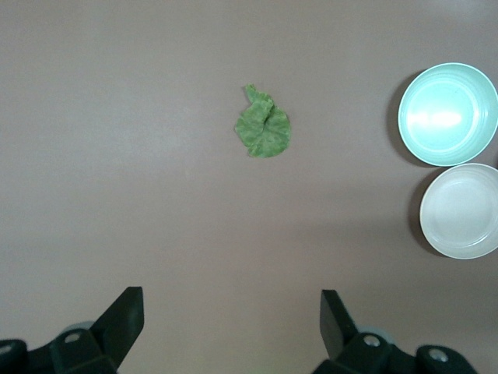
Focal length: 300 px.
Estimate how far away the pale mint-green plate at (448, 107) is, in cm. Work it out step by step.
Real size ≈ 19.8 cm
Edges: (448, 63), (448, 165)
Apparent size = 165 − 63 = 102 px
Distance from the camera = focal length × real size ÷ apparent size = 300 × 19.8 ÷ 102 = 58.2 cm
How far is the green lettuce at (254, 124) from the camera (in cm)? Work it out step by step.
Real size ≈ 9.8 cm
Edges: (238, 134), (280, 109)
Apparent size = √((280 − 238)² + (134 − 109)²) = 49 px
Distance from the camera = focal length × real size ÷ apparent size = 300 × 9.8 ÷ 49 = 60.0 cm
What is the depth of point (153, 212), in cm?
63.6
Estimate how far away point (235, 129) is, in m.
0.615
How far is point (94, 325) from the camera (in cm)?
11.8
